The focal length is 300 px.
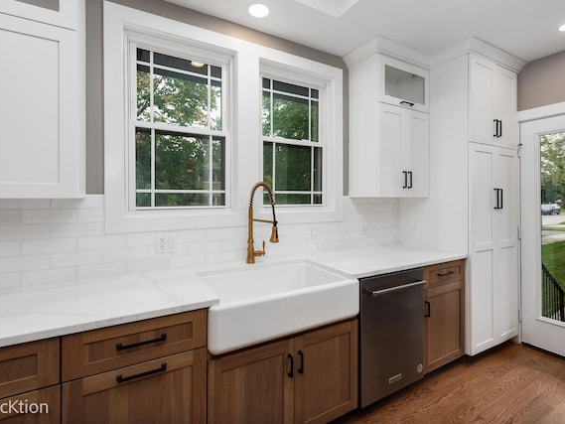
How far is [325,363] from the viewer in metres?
1.73

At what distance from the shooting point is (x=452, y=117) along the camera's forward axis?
2564 millimetres

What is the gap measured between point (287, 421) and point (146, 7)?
2562 mm

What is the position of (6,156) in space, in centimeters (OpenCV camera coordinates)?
(-120, -24, 128)

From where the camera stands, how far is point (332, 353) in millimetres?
1753

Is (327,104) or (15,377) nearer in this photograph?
(15,377)

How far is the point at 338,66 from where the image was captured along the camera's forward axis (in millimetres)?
2646

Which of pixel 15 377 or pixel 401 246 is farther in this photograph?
pixel 401 246

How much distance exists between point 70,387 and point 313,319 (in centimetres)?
111

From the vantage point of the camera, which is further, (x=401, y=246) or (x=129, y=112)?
(x=401, y=246)

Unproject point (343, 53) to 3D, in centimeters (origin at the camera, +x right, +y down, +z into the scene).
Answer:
(53, -138, 260)

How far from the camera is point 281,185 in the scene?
2.48m

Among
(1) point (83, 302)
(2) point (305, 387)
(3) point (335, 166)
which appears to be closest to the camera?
(1) point (83, 302)

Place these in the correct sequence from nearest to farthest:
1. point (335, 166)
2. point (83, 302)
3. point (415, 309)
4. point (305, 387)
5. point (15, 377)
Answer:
point (15, 377)
point (83, 302)
point (305, 387)
point (415, 309)
point (335, 166)

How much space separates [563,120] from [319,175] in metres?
2.11

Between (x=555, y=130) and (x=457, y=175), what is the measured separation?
978 millimetres

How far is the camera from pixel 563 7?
6.52 feet

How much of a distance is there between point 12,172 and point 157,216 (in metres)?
0.74

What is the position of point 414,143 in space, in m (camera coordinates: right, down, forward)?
(1.16, -0.61, 2.64)

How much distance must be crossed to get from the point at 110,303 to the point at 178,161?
1053mm

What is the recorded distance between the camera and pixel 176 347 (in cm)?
132

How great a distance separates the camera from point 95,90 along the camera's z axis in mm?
1718

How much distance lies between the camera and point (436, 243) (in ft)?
8.85
